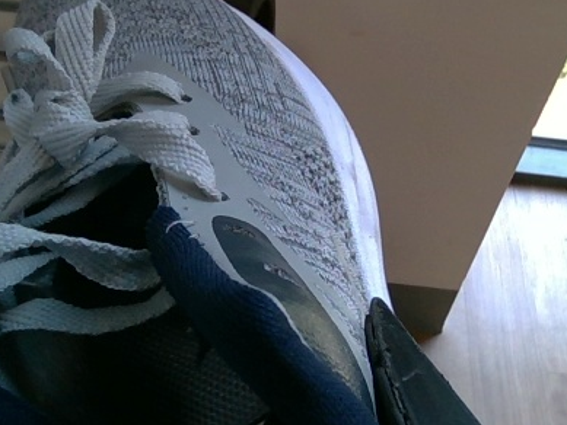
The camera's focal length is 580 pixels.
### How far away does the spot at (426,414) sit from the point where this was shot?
0.070 metres

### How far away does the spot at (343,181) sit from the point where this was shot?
0.123 metres

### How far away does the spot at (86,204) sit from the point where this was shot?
0.110 metres

